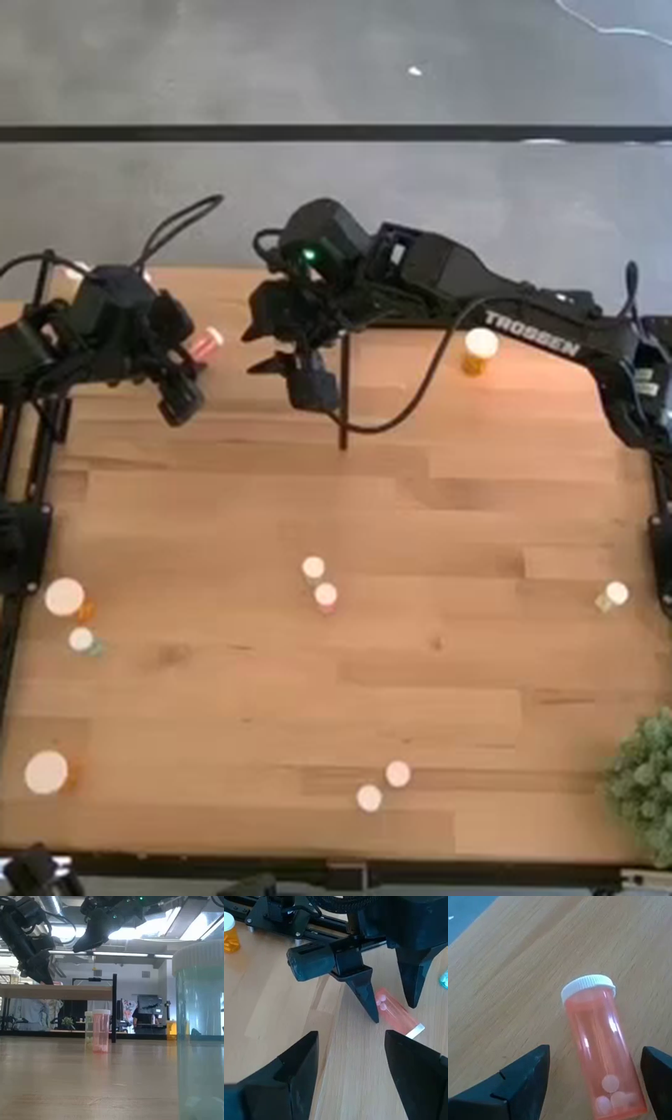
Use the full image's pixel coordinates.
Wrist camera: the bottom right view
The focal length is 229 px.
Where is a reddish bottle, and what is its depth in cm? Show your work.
Position in the image: (604, 1059)
Endpoints: (583, 976), (621, 1119)
Apparent size = √((621 - 583)² + (1119 - 976)²) = 148 px
Actual size ≈ 6.8 cm
Depth = focal length · actual size / apparent size = 229 · 6.8 / 148 = 10.5 cm
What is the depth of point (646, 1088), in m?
0.099
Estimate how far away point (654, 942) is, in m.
0.140
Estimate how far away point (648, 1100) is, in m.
0.106
